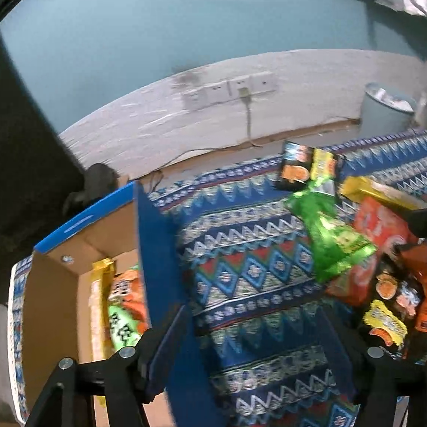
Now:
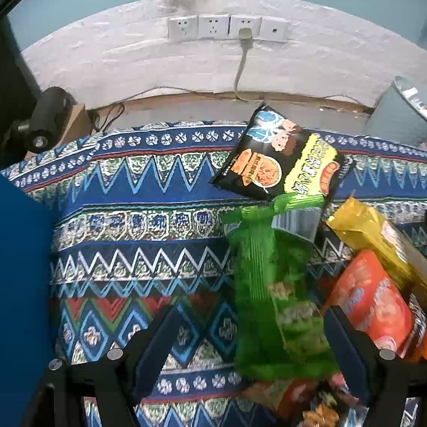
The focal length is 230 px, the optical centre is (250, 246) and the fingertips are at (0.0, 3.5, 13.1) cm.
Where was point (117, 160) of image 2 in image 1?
[214, 187]
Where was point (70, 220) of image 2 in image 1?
[191, 224]
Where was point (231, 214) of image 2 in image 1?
[289, 199]
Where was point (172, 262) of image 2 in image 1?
[264, 230]
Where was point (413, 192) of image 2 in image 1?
[390, 163]
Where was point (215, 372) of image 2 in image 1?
[304, 284]
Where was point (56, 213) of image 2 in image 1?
[173, 227]
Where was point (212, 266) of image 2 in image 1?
[286, 228]
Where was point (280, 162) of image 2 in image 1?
[305, 167]
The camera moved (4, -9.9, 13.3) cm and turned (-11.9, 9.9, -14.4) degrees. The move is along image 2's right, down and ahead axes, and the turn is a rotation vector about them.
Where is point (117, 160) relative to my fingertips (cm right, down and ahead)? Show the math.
In image 1: (214, 187)
Lens distortion: too large to triangulate
Depth by eye ≈ 16.8 cm
Right of the camera ≈ -11.7 cm
Down from the camera ≈ -7.6 cm
From the fingertips = (right, down, depth) − fingertips = (-11.7, -7.6, 16.8) − (0.0, 3.5, 13.1) = (-11.7, -11.1, 3.7) cm
Between the fingers? no
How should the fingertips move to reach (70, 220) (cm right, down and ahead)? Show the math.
In image 1: (191, 224)
Lens distortion: too large to triangulate
Depth by eye ≈ 15.5 cm
Right of the camera ≈ -15.8 cm
Down from the camera ≈ -2.3 cm
From the fingertips = (right, down, depth) − fingertips = (-15.8, -2.3, 15.5) − (0.0, 3.5, 13.1) = (-15.8, -5.8, 2.4) cm
Between the fingers? no
